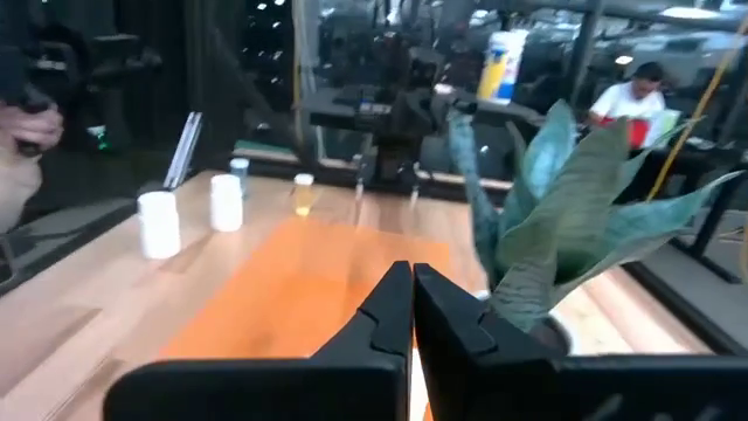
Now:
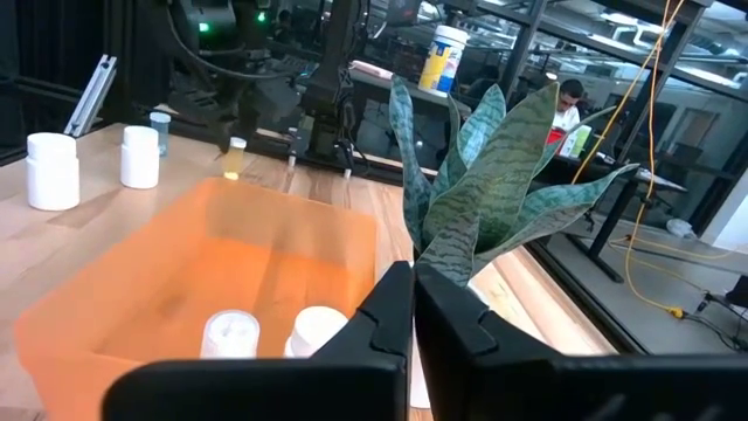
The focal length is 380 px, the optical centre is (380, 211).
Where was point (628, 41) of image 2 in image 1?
[714, 7]
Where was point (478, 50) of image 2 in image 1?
[538, 47]
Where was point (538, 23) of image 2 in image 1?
[602, 9]
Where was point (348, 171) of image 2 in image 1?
[415, 193]
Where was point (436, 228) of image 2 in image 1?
[509, 260]
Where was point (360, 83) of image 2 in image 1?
[418, 102]
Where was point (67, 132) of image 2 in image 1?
[166, 185]
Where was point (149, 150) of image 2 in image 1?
[232, 196]
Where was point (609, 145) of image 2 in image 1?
[705, 129]
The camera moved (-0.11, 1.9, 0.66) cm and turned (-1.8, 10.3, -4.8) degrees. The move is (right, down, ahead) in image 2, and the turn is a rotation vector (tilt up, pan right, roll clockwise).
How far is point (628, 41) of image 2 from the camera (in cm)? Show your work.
Match in image 1: (714, 7)
Lens distortion: small
With the camera's turn undone = (714, 7) rotated by (1.8, -10.3, 4.8) degrees = (626, 42)
Parallax in x = 626 − 628 = -2 px, too small to triangulate
Depth by eye ≈ 320.5 cm
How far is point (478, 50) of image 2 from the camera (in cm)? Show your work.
Match in image 1: (538, 47)
Lens distortion: small
With the camera's turn undone = (538, 47) rotated by (1.8, -10.3, 4.8) degrees = (477, 53)
Parallax in y = 53 − 50 = 3 px, too small to triangulate
Depth by eye ≈ 324.0 cm
